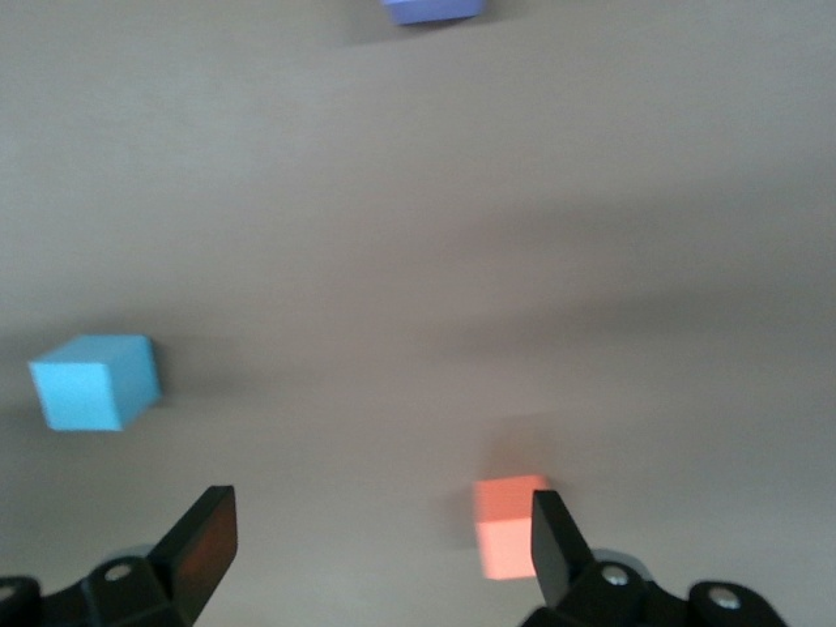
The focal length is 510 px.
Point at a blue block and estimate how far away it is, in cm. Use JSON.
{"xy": [97, 384], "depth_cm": 39.8}
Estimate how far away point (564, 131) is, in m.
0.377
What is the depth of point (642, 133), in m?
0.376
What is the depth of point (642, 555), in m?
0.506
